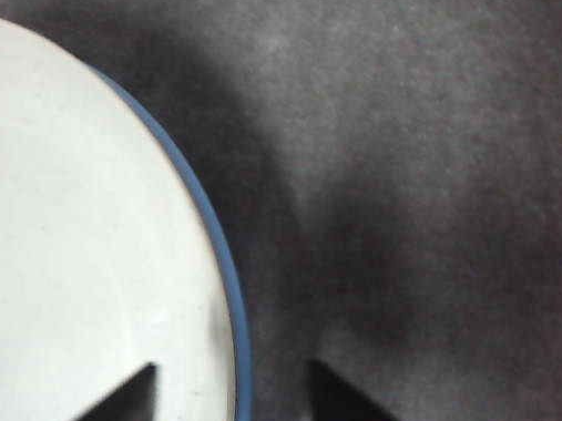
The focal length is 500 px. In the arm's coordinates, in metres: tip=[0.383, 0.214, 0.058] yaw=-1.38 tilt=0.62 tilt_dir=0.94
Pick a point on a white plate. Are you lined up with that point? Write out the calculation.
White plate: at (12, 270)
Going straight down, the gripper lands at: (234, 377)
Error right in the image ≈ -0.085 m
Error up in the image ≈ 0.028 m
Image right, in the arm's axes = (cos(yaw), sin(yaw)) = (cos(-1.38), sin(-1.38)) = (0.190, -0.982)
Image up, in the arm's axes = (-sin(yaw), cos(yaw)) = (0.982, 0.190)
Move = error right · image right + error up · image up = -0.085 · (0.190, -0.982) + 0.028 · (0.982, 0.190) = (0.011, 0.089) m
Goal = tip + move = (0.383, 0.214) + (0.011, 0.089) = (0.394, 0.303) m
Length of the move = √(0.011² + 0.089²) = 0.090 m
Lined up (within 0.02 m)? 0.090 ≥ 0.02, so no
